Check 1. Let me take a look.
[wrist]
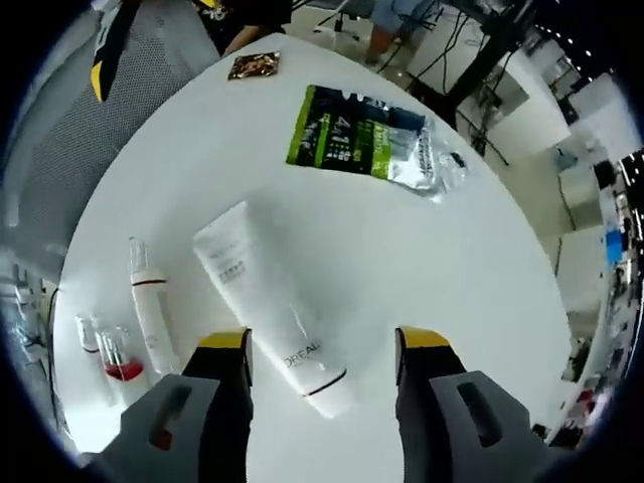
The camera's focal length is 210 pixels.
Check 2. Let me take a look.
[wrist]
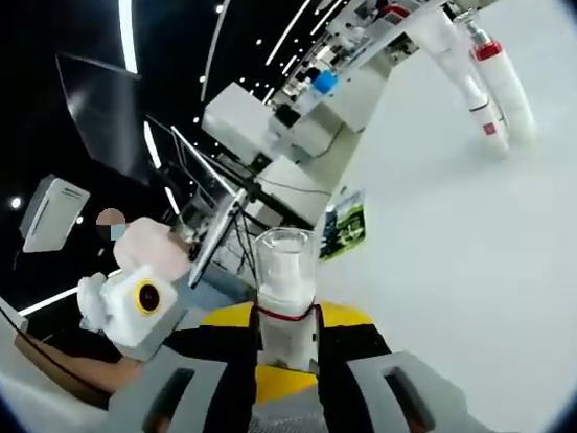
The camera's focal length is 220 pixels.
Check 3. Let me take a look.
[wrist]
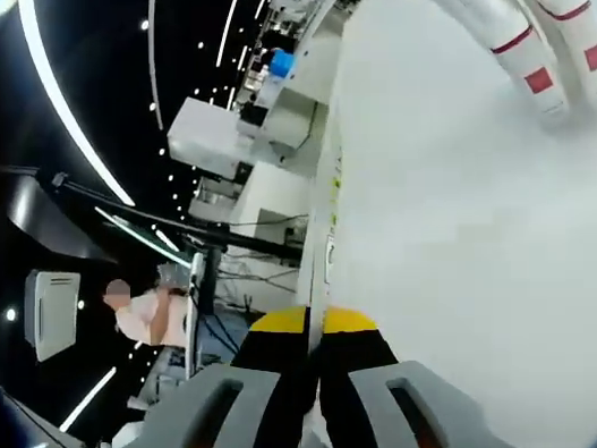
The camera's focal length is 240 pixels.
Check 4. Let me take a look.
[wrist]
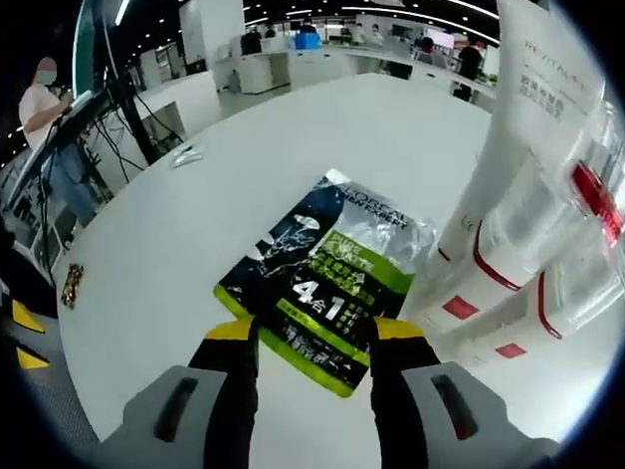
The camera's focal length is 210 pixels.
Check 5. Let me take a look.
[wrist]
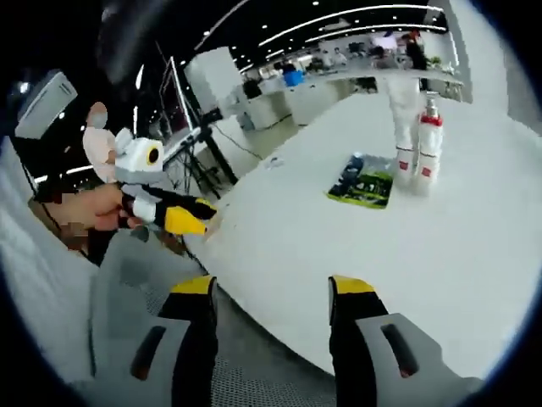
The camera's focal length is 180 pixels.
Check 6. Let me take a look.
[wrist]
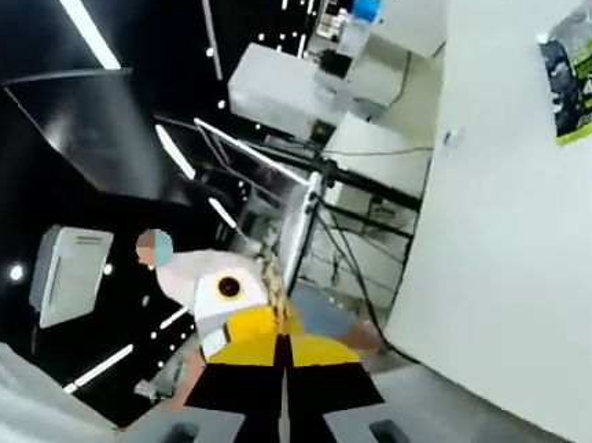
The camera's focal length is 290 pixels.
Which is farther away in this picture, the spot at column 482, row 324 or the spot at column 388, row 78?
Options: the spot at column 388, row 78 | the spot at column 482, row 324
the spot at column 388, row 78
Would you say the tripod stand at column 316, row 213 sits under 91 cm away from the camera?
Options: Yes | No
Yes
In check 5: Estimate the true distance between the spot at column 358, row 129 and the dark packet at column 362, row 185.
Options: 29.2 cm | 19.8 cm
29.2 cm
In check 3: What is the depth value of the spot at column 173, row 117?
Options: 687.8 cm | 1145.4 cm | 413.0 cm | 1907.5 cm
413.0 cm
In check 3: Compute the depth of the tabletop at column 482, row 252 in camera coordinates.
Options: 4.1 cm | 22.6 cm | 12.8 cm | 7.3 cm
12.8 cm
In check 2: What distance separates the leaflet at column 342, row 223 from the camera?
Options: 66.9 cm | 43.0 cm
43.0 cm
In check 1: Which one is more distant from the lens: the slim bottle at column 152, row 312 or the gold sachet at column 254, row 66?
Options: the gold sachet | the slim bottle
the gold sachet
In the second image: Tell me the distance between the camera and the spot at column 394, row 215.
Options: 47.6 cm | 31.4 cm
31.4 cm
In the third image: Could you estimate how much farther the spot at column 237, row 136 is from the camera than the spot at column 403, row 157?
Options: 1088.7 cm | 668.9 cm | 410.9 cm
410.9 cm
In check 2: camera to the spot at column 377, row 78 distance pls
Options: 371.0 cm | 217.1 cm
217.1 cm
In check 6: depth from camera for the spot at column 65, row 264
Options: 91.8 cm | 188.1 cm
188.1 cm
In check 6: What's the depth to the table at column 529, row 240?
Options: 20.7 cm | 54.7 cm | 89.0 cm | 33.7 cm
20.7 cm
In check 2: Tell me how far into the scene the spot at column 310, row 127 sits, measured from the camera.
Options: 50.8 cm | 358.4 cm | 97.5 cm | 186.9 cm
358.4 cm
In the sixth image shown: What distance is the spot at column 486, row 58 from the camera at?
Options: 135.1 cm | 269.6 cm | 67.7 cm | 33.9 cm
33.9 cm
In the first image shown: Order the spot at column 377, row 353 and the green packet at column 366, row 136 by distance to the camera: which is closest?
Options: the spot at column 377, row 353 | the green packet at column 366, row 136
the spot at column 377, row 353
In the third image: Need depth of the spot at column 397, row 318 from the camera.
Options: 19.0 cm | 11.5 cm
19.0 cm
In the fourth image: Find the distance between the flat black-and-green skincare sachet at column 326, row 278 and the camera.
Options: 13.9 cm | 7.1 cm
13.9 cm
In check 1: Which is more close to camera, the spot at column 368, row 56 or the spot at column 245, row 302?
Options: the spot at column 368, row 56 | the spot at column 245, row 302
the spot at column 245, row 302
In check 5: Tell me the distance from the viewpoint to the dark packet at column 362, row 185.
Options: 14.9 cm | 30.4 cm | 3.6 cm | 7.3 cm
30.4 cm
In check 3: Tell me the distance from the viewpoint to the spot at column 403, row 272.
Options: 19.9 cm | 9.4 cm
19.9 cm
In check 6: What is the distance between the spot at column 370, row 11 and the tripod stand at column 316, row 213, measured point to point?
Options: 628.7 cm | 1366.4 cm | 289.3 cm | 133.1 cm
289.3 cm
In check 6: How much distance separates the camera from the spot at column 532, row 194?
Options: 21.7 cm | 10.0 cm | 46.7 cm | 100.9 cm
21.7 cm
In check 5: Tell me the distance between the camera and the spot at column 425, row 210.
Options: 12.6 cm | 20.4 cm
20.4 cm
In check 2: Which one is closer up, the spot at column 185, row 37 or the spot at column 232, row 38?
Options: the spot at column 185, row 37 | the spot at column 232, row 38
the spot at column 185, row 37
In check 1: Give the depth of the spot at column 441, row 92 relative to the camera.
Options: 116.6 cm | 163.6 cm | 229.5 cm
116.6 cm
